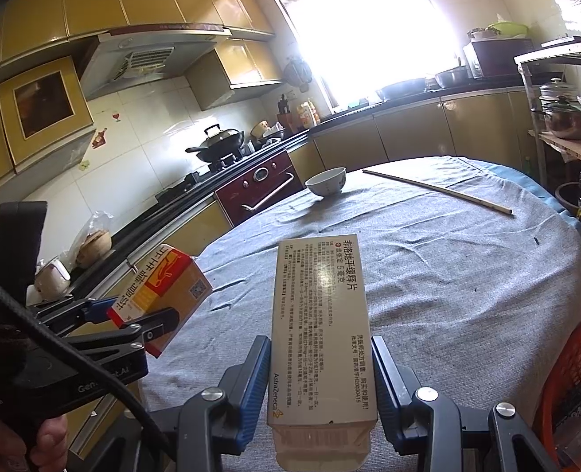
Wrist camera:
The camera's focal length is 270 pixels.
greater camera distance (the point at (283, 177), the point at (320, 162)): point at (320, 162)
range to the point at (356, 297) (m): 0.121
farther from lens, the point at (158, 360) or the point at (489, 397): point at (158, 360)
